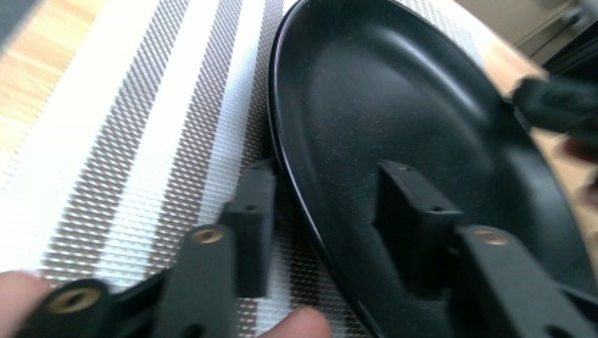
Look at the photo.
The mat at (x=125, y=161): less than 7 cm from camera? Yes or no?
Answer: No
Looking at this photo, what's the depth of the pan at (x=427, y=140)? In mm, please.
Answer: 187 mm
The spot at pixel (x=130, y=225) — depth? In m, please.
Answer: 0.088 m
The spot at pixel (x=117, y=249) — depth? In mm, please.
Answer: 84 mm
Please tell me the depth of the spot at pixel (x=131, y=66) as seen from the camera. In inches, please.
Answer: 4.3 in
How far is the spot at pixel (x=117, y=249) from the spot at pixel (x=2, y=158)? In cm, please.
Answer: 3.7 cm
